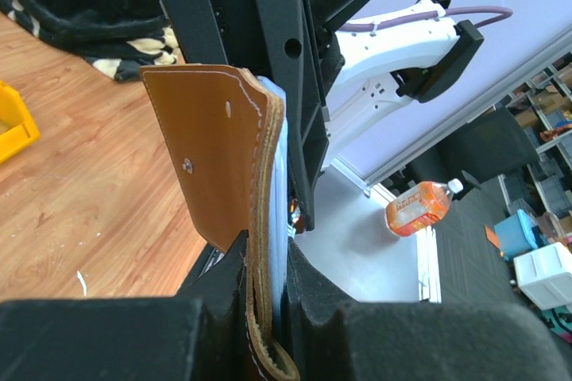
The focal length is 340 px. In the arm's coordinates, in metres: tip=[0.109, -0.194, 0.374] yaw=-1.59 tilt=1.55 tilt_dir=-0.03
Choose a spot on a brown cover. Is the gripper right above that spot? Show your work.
Brown cover: at (203, 138)
Going straight down, the gripper lands at: (99, 374)
Gap right in the image ~ -0.041 m, ignoring height (the point only appears right of the landing spot because of the viewpoint)
Gap up in the image ~ 0.026 m
Image right, in the arm's axes = (cos(yaw), sin(yaw)) = (cos(-1.59), sin(-1.59)) = (-0.019, -1.000)
Image up, in the arm's axes = (-sin(yaw), cos(yaw)) = (1.000, -0.019)
Move = gap right * image right + gap up * image up = -0.041 * (-0.019, -1.000) + 0.026 * (1.000, -0.019) = (0.027, 0.041) m
Goal = tip + move = (0.109, -0.194) + (0.027, 0.041) = (0.136, -0.153) m
Length of the move = sqrt(0.027**2 + 0.041**2) = 0.049 m
Lined up (within 0.02 m)? 0.049 >= 0.02, so no
